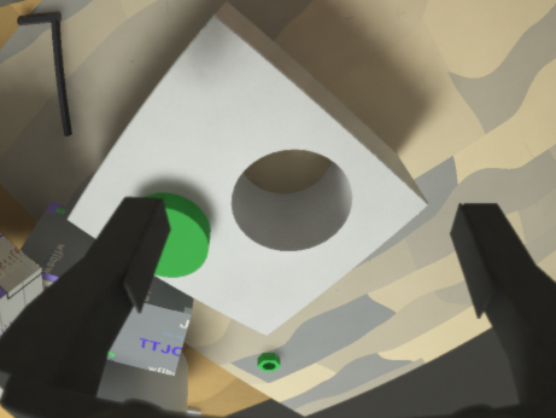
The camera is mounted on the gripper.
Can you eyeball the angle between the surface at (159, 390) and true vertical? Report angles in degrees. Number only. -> 2
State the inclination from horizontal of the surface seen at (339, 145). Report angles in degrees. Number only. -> 0
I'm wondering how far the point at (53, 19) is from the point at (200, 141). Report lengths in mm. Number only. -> 84
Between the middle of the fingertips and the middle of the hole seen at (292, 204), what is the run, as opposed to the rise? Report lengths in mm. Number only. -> 25
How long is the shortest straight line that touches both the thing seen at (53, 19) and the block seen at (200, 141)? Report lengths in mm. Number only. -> 19
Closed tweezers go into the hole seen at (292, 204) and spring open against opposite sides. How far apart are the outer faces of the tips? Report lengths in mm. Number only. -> 42
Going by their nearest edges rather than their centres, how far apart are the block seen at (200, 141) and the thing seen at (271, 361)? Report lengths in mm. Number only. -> 69
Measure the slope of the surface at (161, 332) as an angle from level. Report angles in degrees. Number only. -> 0
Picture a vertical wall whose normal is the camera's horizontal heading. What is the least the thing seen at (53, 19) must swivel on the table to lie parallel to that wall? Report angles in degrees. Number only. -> 87
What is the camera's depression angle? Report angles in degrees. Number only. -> 56
